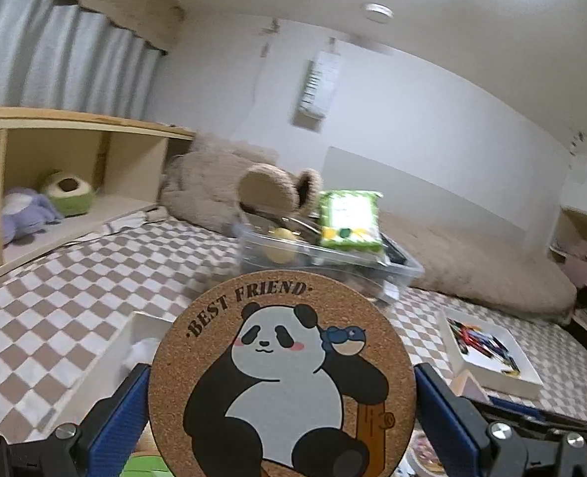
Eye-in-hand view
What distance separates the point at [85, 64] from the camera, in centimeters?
73.0
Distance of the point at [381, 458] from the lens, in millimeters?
75
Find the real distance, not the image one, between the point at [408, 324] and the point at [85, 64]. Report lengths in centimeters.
130.0
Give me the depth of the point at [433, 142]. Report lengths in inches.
49.9
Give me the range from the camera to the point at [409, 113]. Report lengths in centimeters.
124.2
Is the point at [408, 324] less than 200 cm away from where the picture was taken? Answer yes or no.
yes
